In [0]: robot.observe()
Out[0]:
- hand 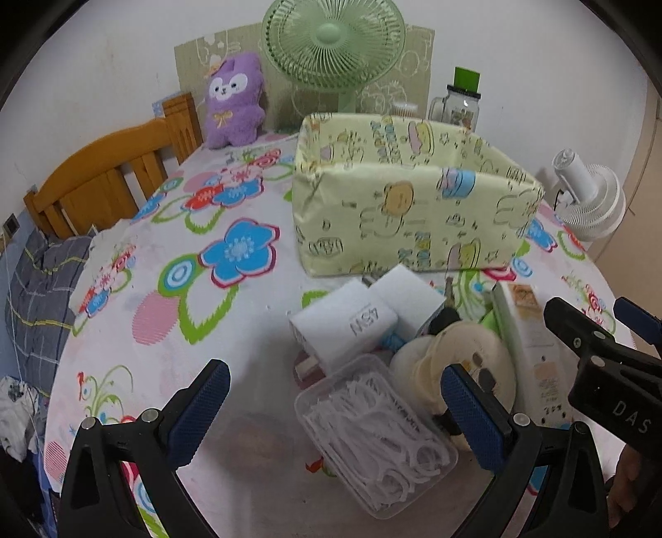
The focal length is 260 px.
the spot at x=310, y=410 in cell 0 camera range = 13.4 centimetres
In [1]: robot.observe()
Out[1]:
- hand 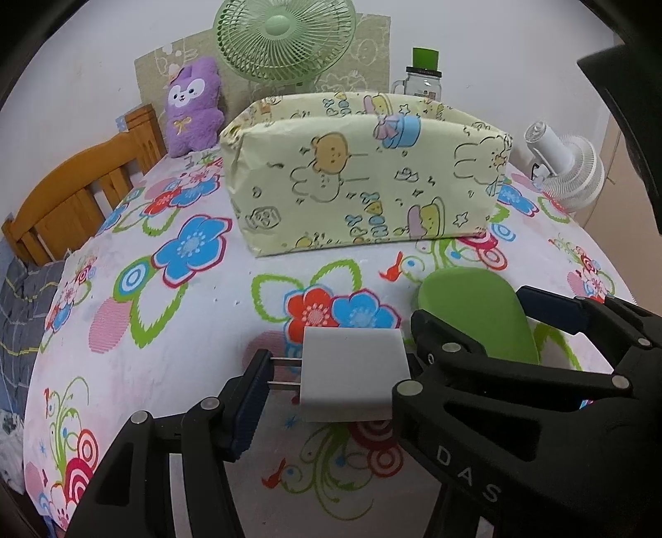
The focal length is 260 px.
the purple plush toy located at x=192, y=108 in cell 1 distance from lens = 34.4 centimetres
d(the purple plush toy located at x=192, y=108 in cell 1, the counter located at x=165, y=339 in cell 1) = 46.4 centimetres
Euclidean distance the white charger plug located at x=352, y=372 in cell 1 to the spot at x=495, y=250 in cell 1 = 17.5 centimetres
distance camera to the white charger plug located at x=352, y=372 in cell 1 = 9.7 centimetres
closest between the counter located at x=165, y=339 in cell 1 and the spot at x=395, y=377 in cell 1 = the spot at x=395, y=377 in cell 1
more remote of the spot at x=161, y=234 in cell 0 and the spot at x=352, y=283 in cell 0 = the spot at x=161, y=234 in cell 0
